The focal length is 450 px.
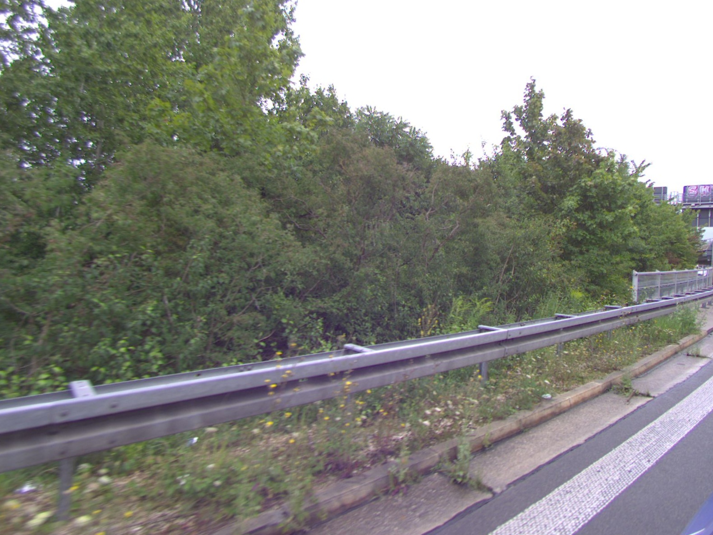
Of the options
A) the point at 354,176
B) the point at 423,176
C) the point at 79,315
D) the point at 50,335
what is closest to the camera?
the point at 79,315

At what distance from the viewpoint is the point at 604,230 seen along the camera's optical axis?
13463 millimetres

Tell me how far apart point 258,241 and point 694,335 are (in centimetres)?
864

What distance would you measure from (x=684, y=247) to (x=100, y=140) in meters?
30.2

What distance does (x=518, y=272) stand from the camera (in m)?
9.47

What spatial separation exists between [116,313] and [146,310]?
268 mm

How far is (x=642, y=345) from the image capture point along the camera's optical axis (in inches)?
299

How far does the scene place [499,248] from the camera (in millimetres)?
9634

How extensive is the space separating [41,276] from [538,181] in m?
13.9

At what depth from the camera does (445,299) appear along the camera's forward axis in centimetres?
841

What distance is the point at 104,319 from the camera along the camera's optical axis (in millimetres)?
4776

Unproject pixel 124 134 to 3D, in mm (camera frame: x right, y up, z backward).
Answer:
(-2896, 1603, -5705)

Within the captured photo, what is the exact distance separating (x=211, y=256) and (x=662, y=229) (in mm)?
27727

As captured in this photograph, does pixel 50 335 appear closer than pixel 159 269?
Yes

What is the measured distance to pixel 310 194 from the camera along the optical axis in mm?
9119

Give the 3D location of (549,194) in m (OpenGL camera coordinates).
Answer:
(6.43, 2.35, -14.57)

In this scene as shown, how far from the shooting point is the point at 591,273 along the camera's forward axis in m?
12.7

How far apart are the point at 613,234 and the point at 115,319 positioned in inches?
521

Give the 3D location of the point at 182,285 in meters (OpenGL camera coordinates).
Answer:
(-2.04, -0.21, -5.38)

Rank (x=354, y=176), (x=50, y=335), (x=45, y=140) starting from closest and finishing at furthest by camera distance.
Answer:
(x=50, y=335) < (x=354, y=176) < (x=45, y=140)

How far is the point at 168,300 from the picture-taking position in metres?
5.13

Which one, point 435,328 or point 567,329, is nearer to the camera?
point 567,329
